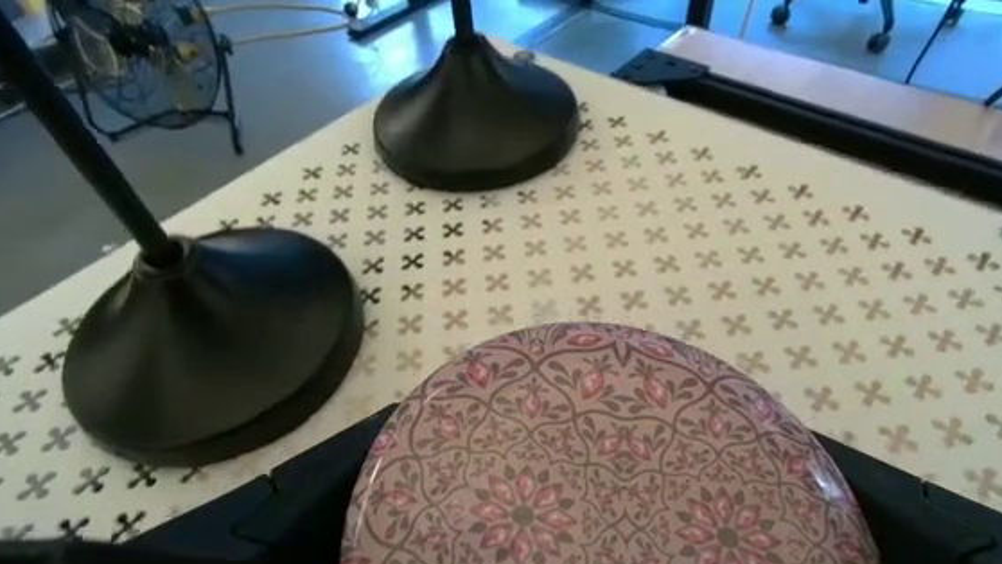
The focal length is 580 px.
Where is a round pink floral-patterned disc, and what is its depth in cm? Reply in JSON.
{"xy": [604, 503], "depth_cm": 6.7}
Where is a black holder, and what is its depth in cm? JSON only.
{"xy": [474, 123], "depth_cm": 17.4}
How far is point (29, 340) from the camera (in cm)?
14.7
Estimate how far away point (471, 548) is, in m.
0.06
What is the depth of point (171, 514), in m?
0.11
